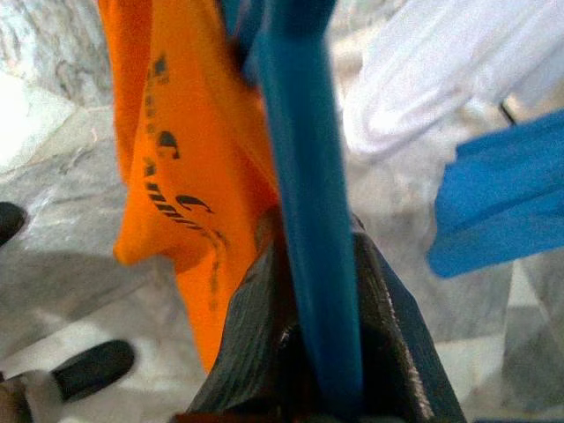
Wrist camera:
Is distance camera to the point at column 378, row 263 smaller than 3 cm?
No.
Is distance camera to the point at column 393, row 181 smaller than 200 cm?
Yes.
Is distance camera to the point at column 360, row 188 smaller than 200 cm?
Yes.
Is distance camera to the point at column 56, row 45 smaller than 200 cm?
Yes.
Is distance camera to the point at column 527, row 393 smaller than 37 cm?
No.
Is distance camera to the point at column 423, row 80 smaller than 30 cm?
No.
